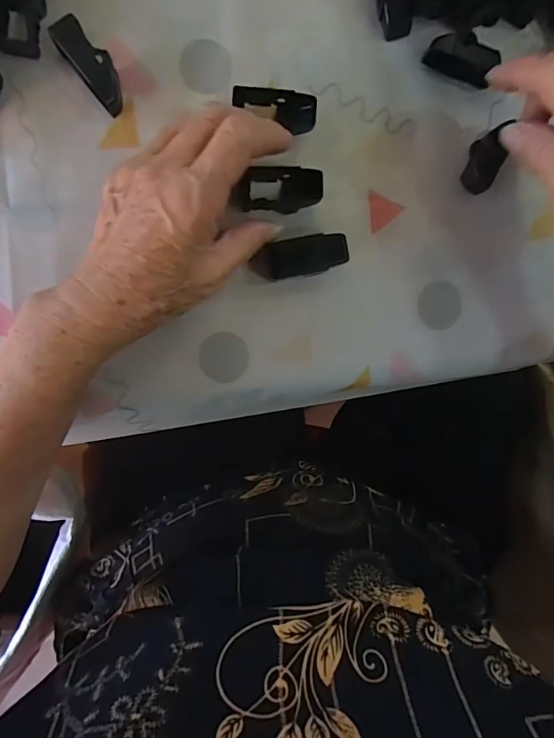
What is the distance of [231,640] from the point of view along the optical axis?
22.2 cm

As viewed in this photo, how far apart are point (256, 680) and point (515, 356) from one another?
0.255 m

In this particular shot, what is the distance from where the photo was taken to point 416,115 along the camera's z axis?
29.6cm

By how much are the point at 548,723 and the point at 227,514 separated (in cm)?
21.1

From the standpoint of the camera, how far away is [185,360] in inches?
11.33

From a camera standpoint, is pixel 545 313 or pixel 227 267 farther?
pixel 545 313

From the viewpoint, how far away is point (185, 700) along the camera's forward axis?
7.78 inches

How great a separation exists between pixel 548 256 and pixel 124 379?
290 millimetres

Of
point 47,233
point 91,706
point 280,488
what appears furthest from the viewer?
point 280,488

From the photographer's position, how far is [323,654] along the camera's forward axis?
0.228 m

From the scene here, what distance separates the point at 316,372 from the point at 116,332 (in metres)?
0.127

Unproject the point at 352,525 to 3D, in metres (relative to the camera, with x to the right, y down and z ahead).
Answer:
(0.054, 0.111, 0.322)

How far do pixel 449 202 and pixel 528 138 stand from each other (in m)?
0.063

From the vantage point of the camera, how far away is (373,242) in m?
0.297

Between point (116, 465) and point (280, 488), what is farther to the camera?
point (116, 465)

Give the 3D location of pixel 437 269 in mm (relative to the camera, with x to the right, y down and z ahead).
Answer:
(106, -66, 301)

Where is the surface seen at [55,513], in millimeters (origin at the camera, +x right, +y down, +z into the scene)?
(-170, 111, 350)

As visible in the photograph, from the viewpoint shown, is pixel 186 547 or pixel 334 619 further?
pixel 186 547

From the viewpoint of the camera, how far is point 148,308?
23.7 centimetres

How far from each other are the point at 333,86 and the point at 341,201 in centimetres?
7.1

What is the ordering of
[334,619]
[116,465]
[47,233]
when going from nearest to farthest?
[334,619] < [47,233] < [116,465]

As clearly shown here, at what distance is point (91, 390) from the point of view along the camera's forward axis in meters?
0.283

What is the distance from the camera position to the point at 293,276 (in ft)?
0.934
